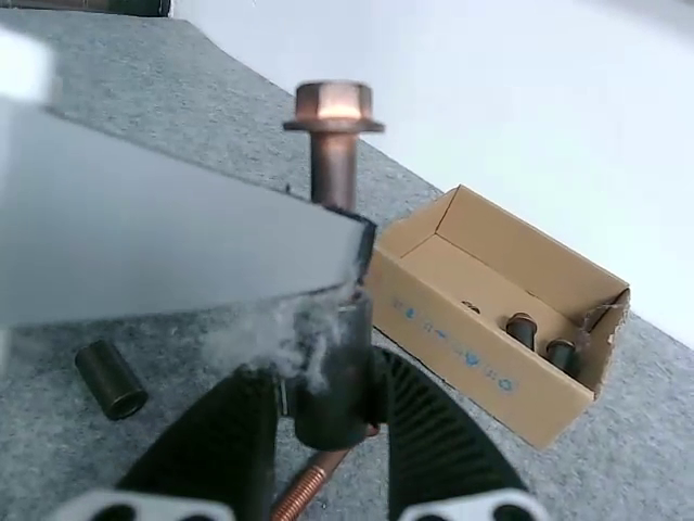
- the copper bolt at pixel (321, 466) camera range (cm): 21.8
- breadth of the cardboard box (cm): 15.2
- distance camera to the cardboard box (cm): 41.8
